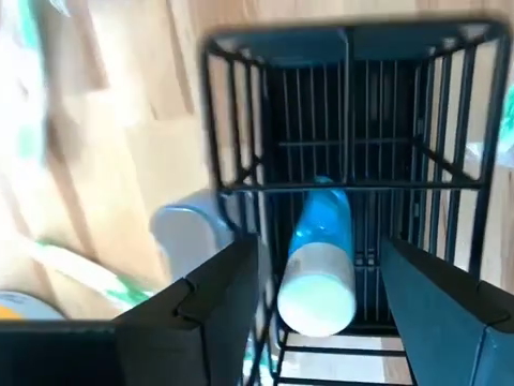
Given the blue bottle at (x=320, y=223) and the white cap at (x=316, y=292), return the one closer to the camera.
The white cap

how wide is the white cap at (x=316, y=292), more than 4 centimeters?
Nope

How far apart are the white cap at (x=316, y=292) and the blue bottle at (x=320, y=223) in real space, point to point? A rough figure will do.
About 3 centimeters

